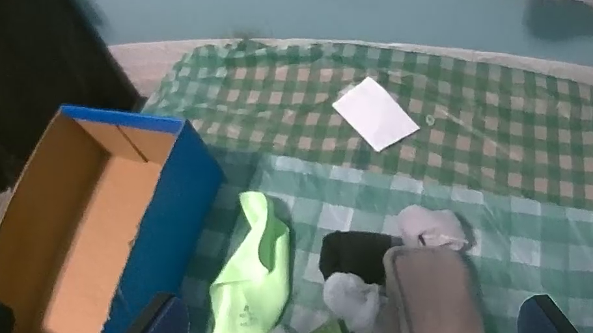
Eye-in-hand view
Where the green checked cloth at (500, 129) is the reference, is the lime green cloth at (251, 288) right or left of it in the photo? left
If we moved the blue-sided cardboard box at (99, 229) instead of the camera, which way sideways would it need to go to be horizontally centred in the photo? right
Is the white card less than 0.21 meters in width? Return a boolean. true
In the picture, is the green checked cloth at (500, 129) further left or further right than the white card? right
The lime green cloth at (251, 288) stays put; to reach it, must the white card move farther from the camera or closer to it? closer
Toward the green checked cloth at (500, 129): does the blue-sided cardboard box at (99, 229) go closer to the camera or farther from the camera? farther
